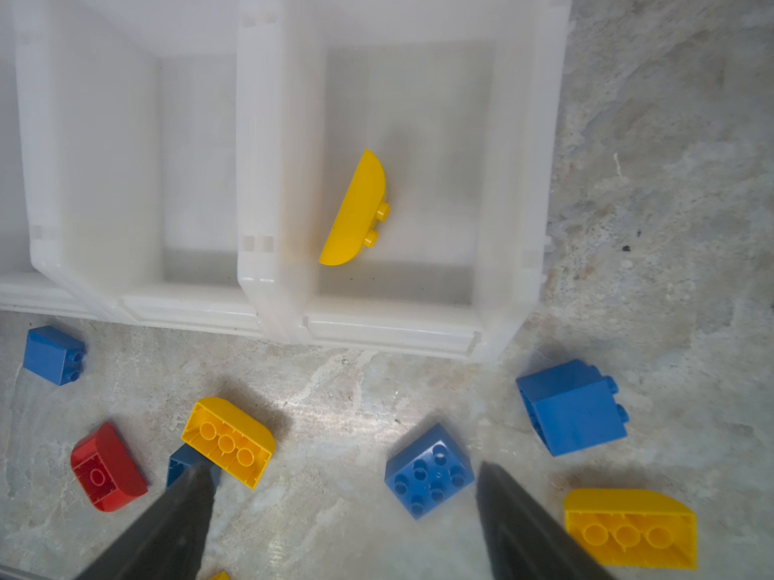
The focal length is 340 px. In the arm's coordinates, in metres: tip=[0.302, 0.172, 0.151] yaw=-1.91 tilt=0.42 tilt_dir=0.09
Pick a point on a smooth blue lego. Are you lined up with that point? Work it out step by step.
Smooth blue lego: at (576, 414)
Spot straight below the gripper: (392, 352)
Error right in the picture ≈ 0.102 m
Error up in the picture ≈ -0.018 m
Picture right, in the arm's axes = (cos(yaw), sin(yaw)) = (cos(-1.91), sin(-1.91)) = (-0.333, -0.943)
Picture up, in the arm's axes = (-sin(yaw), cos(yaw)) = (0.943, -0.333)
Move = error right · picture right + error up · picture up = 0.102 · (-0.333, -0.943) + (-0.018) · (0.943, -0.333) = (-0.051, -0.090) m
Target = tip + move = (0.302, 0.172) + (-0.051, -0.090) = (0.251, 0.082) m
Length of the move = √((-0.051)² + (-0.090)²) = 0.103 m
Lined up (within 0.02 m)? 0.103 ≥ 0.02, so no
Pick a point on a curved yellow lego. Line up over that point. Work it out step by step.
Curved yellow lego: at (365, 209)
Spot straight below the gripper: (392, 352)
Error right in the picture ≈ -0.013 m
Error up in the picture ≈ 0.085 m
Picture right, in the arm's axes = (cos(yaw), sin(yaw)) = (cos(-1.91), sin(-1.91)) = (-0.333, -0.943)
Picture up, in the arm's axes = (-sin(yaw), cos(yaw)) = (0.943, -0.333)
Move = error right · picture right + error up · picture up = -0.013 · (-0.333, -0.943) + 0.085 · (0.943, -0.333) = (0.084, -0.016) m
Target = tip + move = (0.302, 0.172) + (0.084, -0.016) = (0.386, 0.156) m
Length of the move = √(0.084² + (-0.016)²) = 0.086 m
Lined up before moving (within 0.02 m)? 0.086 ≥ 0.02, so no
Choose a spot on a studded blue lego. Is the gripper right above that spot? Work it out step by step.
Studded blue lego: at (53, 351)
Spot straight below the gripper: (392, 352)
Error right in the picture ≈ -0.265 m
Error up in the picture ≈ -0.010 m
Picture right, in the arm's axes = (cos(yaw), sin(yaw)) = (cos(-1.91), sin(-1.91)) = (-0.333, -0.943)
Picture up, in the arm's axes = (-sin(yaw), cos(yaw)) = (0.943, -0.333)
Move = error right · picture right + error up · picture up = -0.265 · (-0.333, -0.943) + (-0.010) · (0.943, -0.333) = (0.079, 0.253) m
Target = tip + move = (0.302, 0.172) + (0.079, 0.253) = (0.381, 0.425) m
Length of the move = √(0.079² + 0.253²) = 0.265 m
Lined up (within 0.02 m)? 0.265 ≥ 0.02, so no
